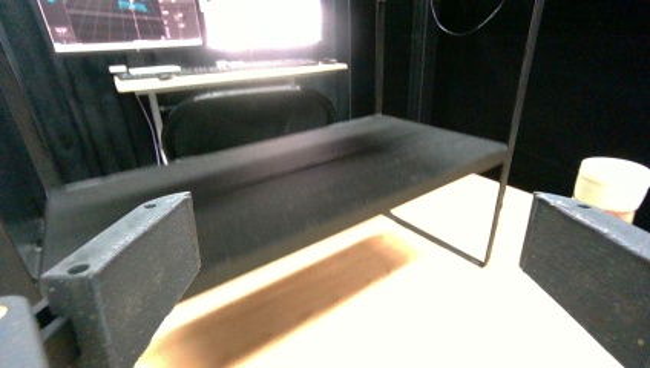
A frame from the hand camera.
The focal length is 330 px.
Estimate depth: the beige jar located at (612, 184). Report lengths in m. Approx. 0.26 m
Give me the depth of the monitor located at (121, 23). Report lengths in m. Approx. 1.57 m
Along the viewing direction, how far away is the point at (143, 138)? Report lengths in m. Approx. 2.00 m
